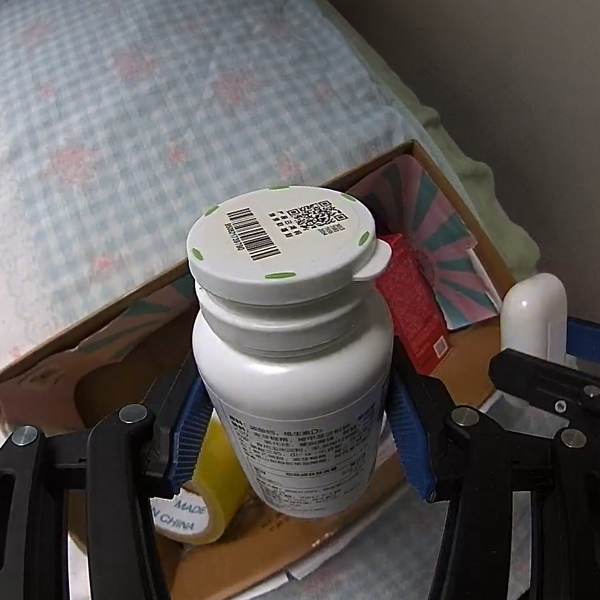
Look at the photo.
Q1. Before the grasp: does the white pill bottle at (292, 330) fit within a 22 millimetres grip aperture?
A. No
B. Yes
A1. A

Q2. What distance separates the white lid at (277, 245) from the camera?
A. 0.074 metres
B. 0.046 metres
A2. A

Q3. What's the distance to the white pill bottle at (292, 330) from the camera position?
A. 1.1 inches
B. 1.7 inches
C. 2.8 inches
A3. C

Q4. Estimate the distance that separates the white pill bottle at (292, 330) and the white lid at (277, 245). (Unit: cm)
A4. 1.6 centimetres.

